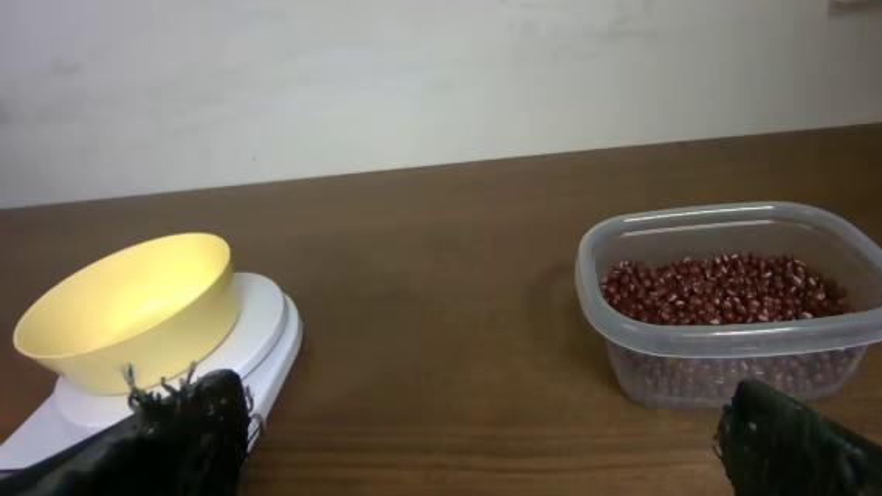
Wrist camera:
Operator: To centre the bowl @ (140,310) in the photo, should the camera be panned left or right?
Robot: left
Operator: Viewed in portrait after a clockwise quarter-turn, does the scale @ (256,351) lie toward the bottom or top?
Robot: top
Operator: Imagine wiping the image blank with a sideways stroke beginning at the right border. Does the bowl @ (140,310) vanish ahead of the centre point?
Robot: no
